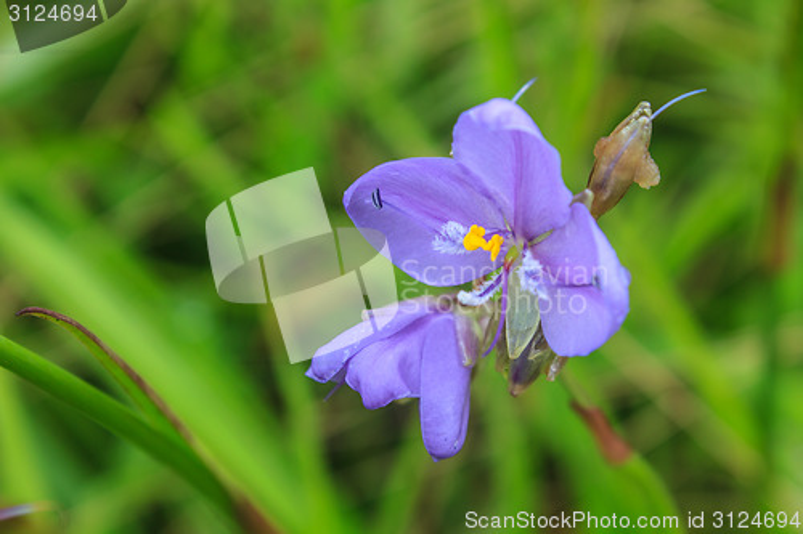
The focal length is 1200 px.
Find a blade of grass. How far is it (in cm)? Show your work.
Pixel: (118, 372)
Edges: (31, 307), (188, 436)
Span in the image = √((188 − 31)² + (436 − 307)²) = 203 px
Actual span ≈ 2.1 cm
Depth = focal length × actual span ÷ span in the image = 1200 × 2.1 ÷ 203 = 12.4 cm
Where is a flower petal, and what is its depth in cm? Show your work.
Pixel: (424, 217)
Edges: (362, 177), (500, 263)
Span in the image = √((500 − 362)² + (263 − 177)²) = 163 px
Actual span ≈ 1.7 cm
Depth = focal length × actual span ÷ span in the image = 1200 × 1.7 ÷ 163 = 12.5 cm
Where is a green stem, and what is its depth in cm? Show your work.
Pixel: (631, 456)
Edges: (561, 372), (684, 529)
Span in the image = √((684 − 561)² + (529 − 372)²) = 199 px
Actual span ≈ 2.3 cm
Depth = focal length × actual span ÷ span in the image = 1200 × 2.3 ÷ 199 = 13.9 cm
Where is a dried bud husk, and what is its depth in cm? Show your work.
Pixel: (623, 161)
Edges: (596, 217), (649, 105)
Span in the image = √((649 − 596)² + (217 − 105)²) = 124 px
Actual span ≈ 1.3 cm
Depth = focal length × actual span ÷ span in the image = 1200 × 1.3 ÷ 124 = 12.6 cm
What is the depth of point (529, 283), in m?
0.121
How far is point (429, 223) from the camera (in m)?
0.127
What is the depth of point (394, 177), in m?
0.122
